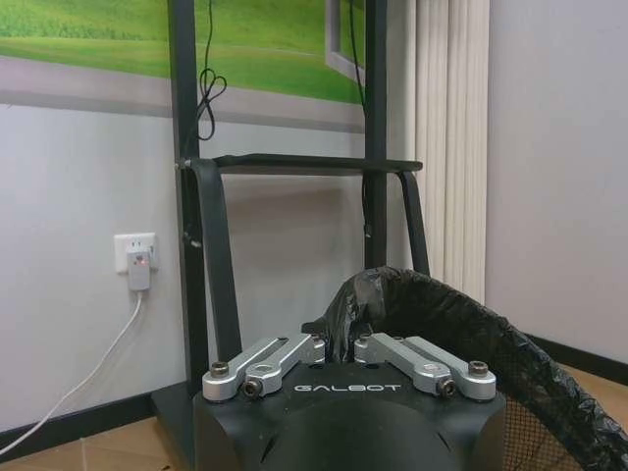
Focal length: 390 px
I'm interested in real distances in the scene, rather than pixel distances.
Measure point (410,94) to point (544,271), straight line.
27.1 in
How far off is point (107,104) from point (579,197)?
48.9 in
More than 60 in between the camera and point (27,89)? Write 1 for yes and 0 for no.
0
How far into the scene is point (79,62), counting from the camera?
30.3 in
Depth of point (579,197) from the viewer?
43.6 in
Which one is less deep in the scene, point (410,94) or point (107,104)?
Point (107,104)
